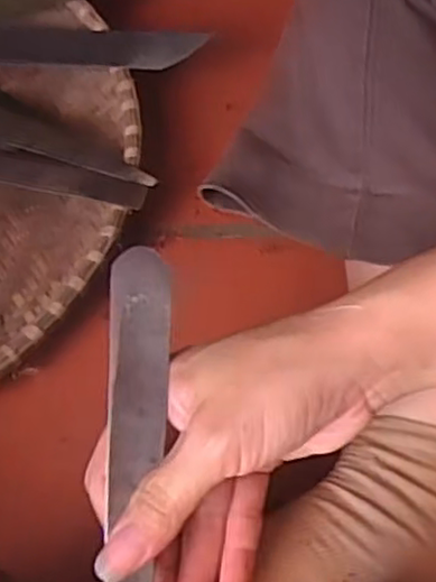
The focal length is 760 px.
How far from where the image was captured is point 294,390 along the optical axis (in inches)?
10.73

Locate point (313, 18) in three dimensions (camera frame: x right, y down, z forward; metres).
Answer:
(0.056, -0.160, 0.427)

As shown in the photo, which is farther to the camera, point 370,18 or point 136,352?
point 370,18

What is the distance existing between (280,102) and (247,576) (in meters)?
0.276

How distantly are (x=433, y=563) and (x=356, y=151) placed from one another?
196mm

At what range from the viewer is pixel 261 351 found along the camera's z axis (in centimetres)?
28.0

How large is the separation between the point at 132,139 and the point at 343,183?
13.2 cm

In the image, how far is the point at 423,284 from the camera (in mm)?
279

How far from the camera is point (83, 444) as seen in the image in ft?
1.348

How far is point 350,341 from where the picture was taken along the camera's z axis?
0.278m

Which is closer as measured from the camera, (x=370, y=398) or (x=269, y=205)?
(x=370, y=398)

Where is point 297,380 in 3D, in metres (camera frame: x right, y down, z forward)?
(0.028, 0.031, 0.272)

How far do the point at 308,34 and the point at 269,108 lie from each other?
60mm

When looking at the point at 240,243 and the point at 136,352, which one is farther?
the point at 240,243

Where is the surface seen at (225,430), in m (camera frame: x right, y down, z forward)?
(0.003, 0.047, 0.272)

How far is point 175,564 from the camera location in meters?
0.313

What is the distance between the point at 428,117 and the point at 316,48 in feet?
0.288

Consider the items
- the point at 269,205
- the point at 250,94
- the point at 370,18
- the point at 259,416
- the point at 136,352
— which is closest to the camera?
the point at 259,416

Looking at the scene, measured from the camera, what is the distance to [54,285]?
1.429 feet

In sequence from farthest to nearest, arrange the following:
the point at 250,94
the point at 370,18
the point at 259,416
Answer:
the point at 250,94 > the point at 370,18 > the point at 259,416

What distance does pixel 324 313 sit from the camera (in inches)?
11.23

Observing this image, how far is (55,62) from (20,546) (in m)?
0.287

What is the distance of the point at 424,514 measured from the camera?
342mm
